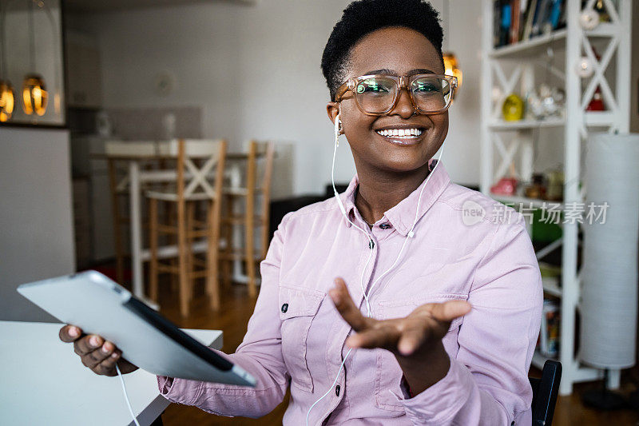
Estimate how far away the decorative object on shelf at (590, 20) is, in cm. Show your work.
Edge pixels: (590, 9), (590, 30)
Physical span ≈ 8.7 cm
Apparent span = 30 - 9 = 21 px
Focal length ≈ 550 px
Distance = focal length · physical span / apparent span = 550 · 8.7 / 21 = 227.9 cm
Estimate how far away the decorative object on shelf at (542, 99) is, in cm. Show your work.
Edge pixels: (525, 101), (564, 101)
Physical span ≈ 18.4 cm
Apparent span = 564 - 525 = 39 px
Distance = focal length · physical span / apparent span = 550 · 18.4 / 39 = 259.5 cm
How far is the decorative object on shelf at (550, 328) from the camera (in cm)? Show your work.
Edge pixels: (551, 301), (548, 357)
Physical span ≈ 26.9 cm
Apparent span = √((551 - 548)² + (357 - 301)²) = 56 px
Distance = focal length · physical span / apparent span = 550 · 26.9 / 56 = 264.2 cm
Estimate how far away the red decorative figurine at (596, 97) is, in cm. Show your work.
Edge pixels: (597, 86), (597, 111)
Physical span ≈ 11.3 cm
Apparent span = 111 - 86 = 25 px
Distance = focal length · physical span / apparent span = 550 · 11.3 / 25 = 248.6 cm
